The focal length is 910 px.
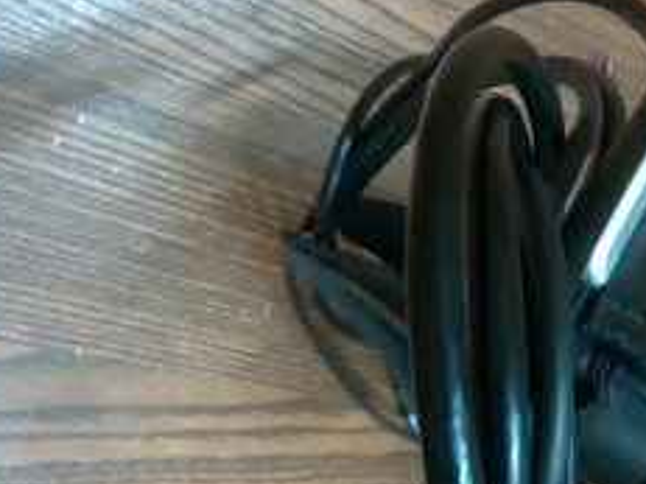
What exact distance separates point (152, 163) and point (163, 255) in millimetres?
33

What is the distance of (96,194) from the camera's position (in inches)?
12.93

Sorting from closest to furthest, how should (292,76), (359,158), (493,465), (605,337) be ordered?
1. (493,465)
2. (605,337)
3. (359,158)
4. (292,76)

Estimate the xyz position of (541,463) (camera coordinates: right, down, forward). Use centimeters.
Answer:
(2.2, 2.2, 8.9)

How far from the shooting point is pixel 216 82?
33.8 cm

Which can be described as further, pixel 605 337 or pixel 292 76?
pixel 292 76

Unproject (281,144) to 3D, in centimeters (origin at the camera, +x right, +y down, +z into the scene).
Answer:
(-1.4, -3.6, 35.3)

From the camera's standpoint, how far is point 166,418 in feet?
1.167

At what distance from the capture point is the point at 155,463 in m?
0.358

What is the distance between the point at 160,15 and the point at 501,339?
0.856ft

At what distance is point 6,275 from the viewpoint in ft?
1.057

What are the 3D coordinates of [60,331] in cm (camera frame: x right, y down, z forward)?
(-8.8, 3.1, 33.3)

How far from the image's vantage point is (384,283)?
28.4 cm

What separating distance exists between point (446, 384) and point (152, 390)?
279mm

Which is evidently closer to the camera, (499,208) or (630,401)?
(499,208)

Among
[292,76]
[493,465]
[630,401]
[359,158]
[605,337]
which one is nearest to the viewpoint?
[493,465]

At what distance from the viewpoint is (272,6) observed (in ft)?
1.116

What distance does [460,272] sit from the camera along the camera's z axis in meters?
0.088

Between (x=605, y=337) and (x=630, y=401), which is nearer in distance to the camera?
(x=605, y=337)

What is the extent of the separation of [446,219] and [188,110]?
256 millimetres

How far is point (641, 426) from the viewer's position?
0.802 feet

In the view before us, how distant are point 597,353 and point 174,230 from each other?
177 millimetres

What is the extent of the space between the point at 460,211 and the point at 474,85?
16 mm
